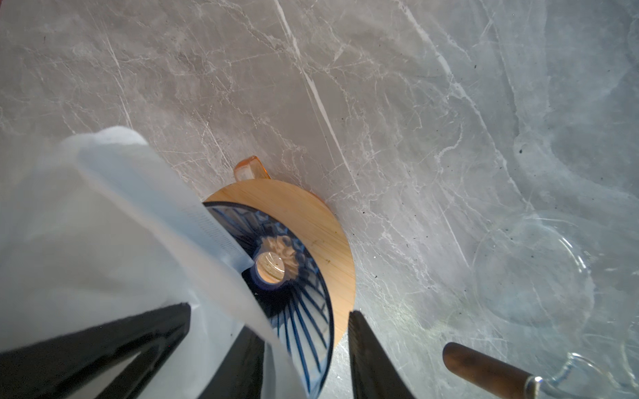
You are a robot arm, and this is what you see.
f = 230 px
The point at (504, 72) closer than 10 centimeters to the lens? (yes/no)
No
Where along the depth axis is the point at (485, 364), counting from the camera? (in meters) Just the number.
0.175
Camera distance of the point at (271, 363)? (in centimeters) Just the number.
7.5
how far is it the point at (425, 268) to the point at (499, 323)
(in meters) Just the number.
0.083
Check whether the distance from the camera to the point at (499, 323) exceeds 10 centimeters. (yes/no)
Yes
